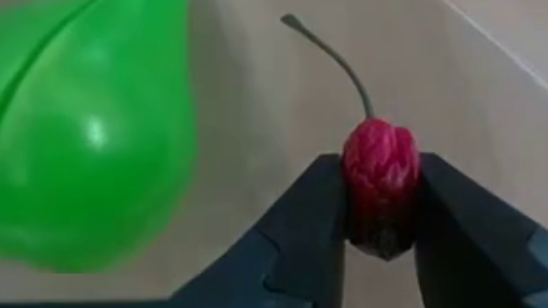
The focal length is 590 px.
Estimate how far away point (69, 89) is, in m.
0.087
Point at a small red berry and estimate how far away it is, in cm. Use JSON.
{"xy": [380, 173], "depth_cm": 9.7}
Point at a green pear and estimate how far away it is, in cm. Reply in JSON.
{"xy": [47, 140], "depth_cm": 8.5}
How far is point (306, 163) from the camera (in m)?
0.135
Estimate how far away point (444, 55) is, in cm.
13.5
